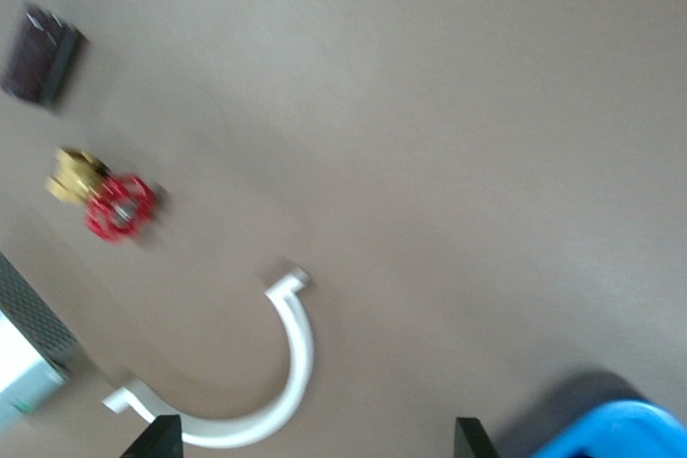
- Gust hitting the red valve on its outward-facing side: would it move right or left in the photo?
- Right.
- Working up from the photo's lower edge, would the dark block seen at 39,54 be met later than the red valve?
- Yes.
